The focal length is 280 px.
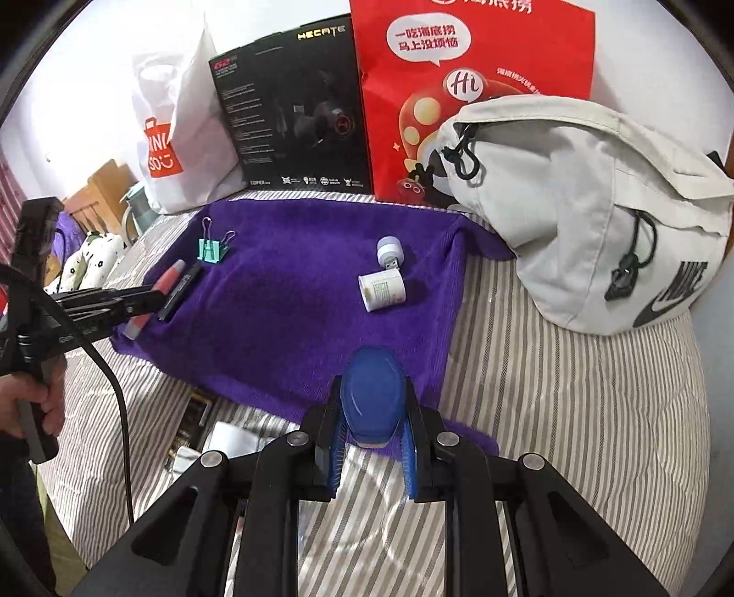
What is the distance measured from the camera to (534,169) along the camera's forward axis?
0.156 m

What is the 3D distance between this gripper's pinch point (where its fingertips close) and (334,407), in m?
0.038

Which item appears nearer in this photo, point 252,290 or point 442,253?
point 442,253

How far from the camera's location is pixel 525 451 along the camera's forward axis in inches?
6.21

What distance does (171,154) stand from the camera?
277mm

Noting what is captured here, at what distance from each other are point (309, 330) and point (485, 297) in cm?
15.5

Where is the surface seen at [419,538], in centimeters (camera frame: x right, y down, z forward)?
(2.9, 14.2, 13.4)

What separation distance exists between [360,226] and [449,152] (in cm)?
11.8

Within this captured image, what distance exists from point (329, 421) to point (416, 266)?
0.194m

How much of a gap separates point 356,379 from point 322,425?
20 millimetres

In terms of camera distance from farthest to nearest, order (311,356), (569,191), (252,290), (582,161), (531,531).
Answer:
(252,290), (311,356), (569,191), (582,161), (531,531)

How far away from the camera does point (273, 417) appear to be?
191 millimetres

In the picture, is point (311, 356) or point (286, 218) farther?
point (286, 218)

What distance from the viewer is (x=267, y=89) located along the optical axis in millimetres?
245

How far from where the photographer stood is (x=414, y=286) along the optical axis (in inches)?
9.57

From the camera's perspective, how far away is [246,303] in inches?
9.90

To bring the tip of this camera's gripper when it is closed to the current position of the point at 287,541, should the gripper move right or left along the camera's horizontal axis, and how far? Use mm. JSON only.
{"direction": "left", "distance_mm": 19}

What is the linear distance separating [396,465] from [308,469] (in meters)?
0.114

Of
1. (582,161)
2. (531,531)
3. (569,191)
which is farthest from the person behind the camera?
(569,191)

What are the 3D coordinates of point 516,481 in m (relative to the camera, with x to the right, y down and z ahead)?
(0.040, 0.048, 0.061)

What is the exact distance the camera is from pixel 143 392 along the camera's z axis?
0.208 m

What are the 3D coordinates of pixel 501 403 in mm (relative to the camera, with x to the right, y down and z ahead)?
(93, 66, 181)

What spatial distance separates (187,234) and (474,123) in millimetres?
341

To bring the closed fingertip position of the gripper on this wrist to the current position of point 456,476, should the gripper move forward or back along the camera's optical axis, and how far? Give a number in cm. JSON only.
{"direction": "back", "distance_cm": 6.6}

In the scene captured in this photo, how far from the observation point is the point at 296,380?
0.203 m

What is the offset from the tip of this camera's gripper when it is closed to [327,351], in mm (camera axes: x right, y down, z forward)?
(-36, -6, 85)

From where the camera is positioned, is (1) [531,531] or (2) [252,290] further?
(2) [252,290]
